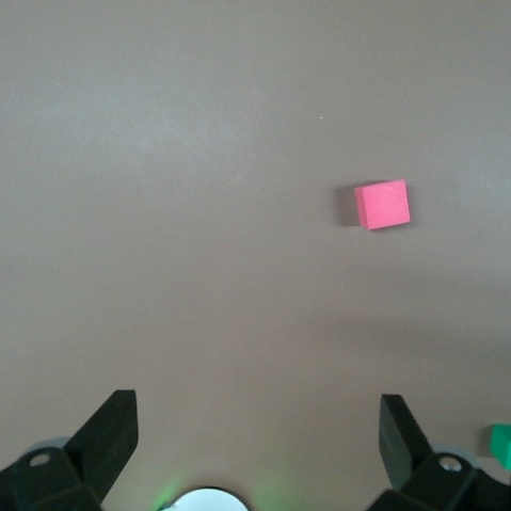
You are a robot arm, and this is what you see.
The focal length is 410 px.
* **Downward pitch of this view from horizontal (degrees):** 80°
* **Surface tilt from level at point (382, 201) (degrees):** 2°
